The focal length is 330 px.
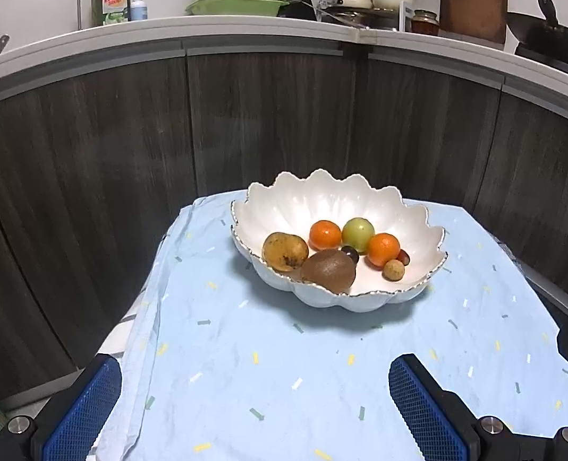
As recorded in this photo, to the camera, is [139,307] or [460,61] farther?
[460,61]

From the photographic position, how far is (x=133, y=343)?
0.978ft

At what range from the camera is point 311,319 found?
1.152 feet

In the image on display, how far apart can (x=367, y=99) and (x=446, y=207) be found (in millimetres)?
340

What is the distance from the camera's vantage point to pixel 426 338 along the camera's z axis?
33.0cm

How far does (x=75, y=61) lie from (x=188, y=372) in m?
0.488

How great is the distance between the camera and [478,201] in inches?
23.65

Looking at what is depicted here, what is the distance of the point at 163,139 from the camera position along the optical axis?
0.557 meters

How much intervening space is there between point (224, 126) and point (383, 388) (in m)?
0.541

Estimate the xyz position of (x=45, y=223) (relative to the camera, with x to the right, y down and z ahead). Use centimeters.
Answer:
(-42.1, -2.3, 47.3)

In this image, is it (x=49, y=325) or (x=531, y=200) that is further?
(x=49, y=325)

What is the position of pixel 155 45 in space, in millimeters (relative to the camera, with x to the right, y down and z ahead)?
(-208, -324, 466)

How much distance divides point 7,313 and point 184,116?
0.535 meters

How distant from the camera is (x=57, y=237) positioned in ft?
1.633

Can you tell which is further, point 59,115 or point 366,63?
point 366,63

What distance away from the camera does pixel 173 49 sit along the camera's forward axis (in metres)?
0.488

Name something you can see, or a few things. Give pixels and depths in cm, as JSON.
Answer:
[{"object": "green apple", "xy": [357, 232], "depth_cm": 43.4}, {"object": "white counter", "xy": [205, 29], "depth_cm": 48.5}, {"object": "yellow-brown pear", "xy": [284, 251], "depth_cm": 37.6}, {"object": "light blue cloth", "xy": [286, 406], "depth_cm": 25.7}, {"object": "brown kiwi", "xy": [329, 268], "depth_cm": 35.0}, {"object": "white scalloped bowl", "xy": [412, 220], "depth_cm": 46.0}]

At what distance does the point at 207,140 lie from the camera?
2.015 ft
